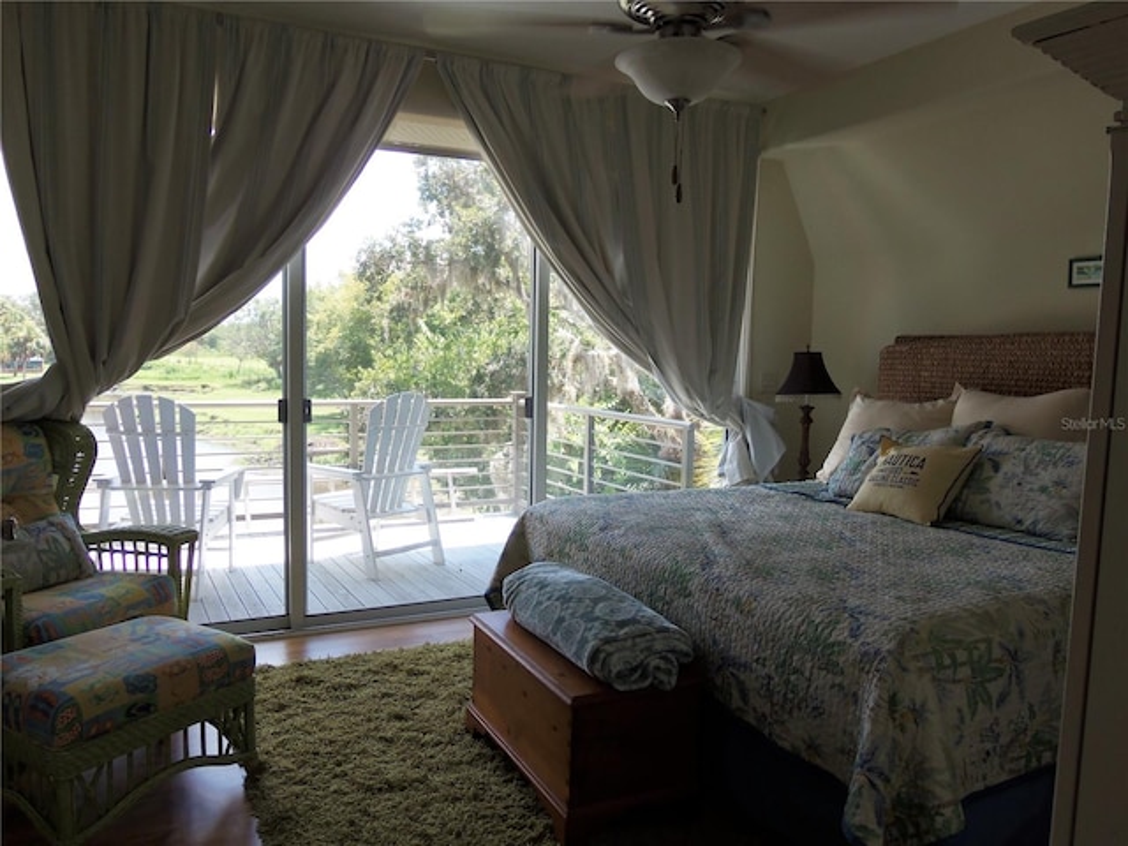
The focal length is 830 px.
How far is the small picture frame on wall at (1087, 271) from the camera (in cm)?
321.7
